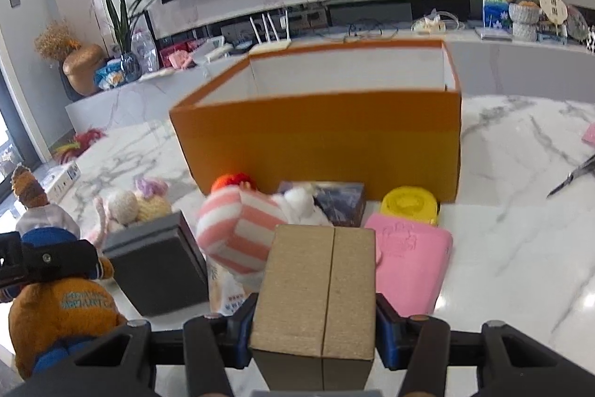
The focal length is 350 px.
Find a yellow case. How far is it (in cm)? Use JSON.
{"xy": [410, 204], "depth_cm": 29.7}
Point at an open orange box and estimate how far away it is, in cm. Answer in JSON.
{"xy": [323, 136], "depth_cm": 29.3}
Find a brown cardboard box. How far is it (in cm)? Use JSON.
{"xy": [320, 290], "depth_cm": 11.2}
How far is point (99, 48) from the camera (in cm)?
175.2
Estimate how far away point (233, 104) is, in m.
0.31
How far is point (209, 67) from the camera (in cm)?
154.3
